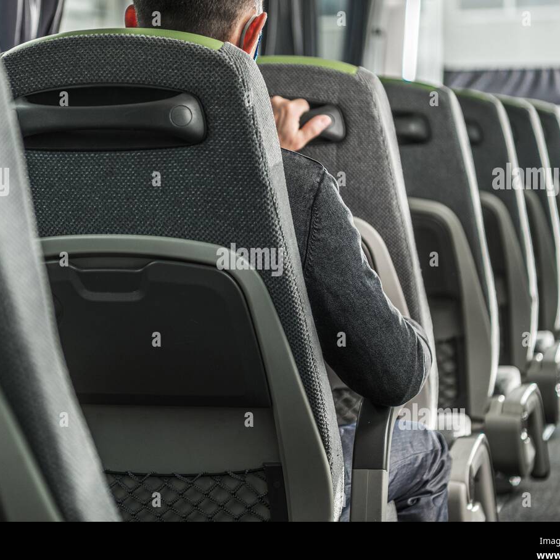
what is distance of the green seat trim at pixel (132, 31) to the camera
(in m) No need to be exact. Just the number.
1.8
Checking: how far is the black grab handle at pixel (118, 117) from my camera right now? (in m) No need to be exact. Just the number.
1.8
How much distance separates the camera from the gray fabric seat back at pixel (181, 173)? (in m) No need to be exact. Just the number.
1.8
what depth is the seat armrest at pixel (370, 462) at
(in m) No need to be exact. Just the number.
2.1
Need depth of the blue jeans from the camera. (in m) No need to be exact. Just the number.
2.4
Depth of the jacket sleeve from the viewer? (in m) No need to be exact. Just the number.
2.0
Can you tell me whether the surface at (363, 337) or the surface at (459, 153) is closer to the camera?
surface at (363, 337)
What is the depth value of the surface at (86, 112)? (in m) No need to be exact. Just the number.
1.8
